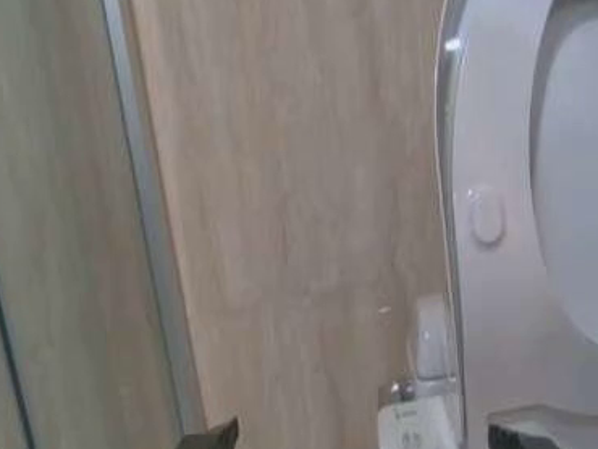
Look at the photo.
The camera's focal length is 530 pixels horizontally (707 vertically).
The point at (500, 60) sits 54.9 cm from the camera.
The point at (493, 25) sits 55.7 cm from the camera.
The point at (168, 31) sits 88.6 cm from the camera.
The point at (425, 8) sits 83.1 cm from the camera.
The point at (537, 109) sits 56.5 cm from the camera.
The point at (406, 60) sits 84.2 cm from the camera.
